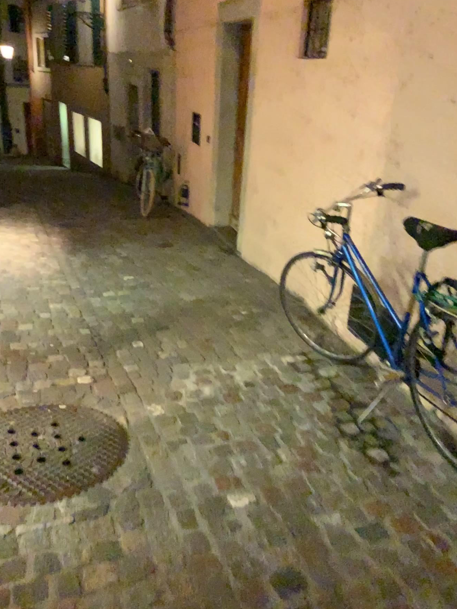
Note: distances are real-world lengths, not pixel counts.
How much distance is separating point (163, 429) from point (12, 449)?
0.62 m

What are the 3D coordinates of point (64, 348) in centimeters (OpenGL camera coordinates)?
(-94, -25, -316)

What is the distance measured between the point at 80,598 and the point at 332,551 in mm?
777

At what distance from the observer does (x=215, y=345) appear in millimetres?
3331

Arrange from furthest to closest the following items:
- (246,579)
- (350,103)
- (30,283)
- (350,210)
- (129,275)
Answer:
(129,275)
(30,283)
(350,103)
(350,210)
(246,579)

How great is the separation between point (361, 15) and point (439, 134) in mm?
1002

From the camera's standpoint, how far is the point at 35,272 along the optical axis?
4487 mm

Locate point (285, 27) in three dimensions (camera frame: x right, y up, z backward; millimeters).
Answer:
(428, 2067, -4152)

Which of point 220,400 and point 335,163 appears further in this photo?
point 335,163

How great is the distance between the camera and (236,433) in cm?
239

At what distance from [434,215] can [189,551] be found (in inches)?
69.5

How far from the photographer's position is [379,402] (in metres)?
2.70

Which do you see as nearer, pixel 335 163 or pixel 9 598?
pixel 9 598

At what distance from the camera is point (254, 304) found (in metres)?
4.02

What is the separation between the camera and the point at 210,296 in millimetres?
4146

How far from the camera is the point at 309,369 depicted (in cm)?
305

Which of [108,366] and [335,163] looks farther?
[335,163]

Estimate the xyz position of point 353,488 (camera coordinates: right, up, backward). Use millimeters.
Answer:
(465, -687, -2074)

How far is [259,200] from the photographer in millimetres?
4755

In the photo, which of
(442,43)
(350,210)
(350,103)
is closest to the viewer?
(442,43)

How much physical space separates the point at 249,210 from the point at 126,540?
3.60 metres

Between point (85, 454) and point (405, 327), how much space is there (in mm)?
1528

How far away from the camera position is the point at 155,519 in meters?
1.85
